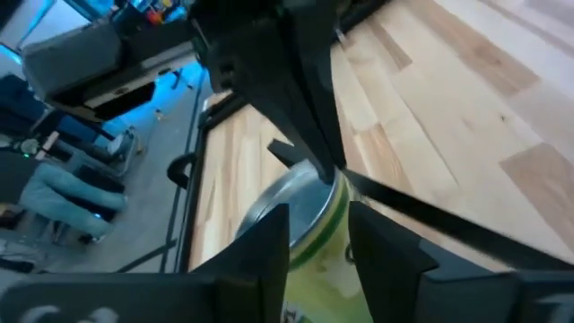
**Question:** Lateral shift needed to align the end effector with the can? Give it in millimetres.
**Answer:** 5 mm to the right.

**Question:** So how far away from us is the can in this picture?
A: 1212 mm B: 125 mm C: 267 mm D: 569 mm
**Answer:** B

